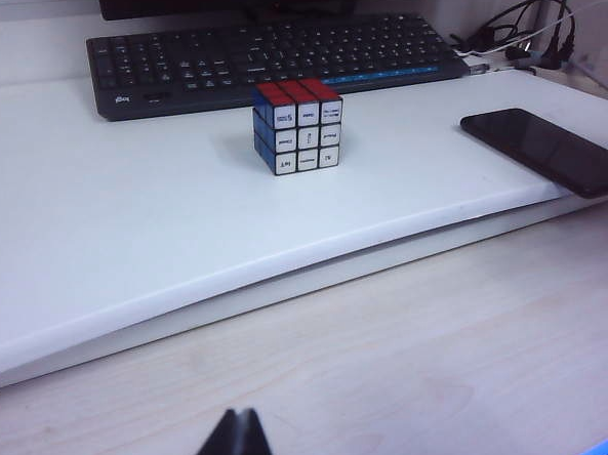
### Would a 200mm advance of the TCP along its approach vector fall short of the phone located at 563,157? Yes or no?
yes

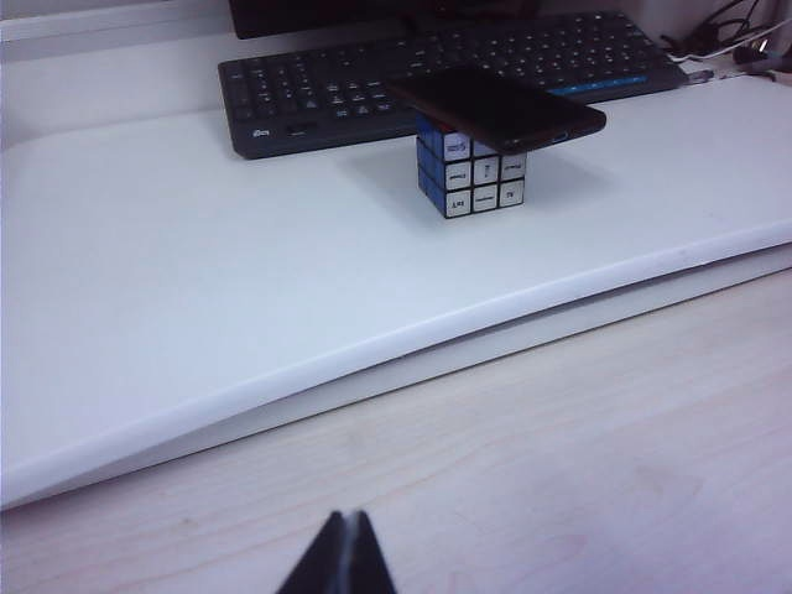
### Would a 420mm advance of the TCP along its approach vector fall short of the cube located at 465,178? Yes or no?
no

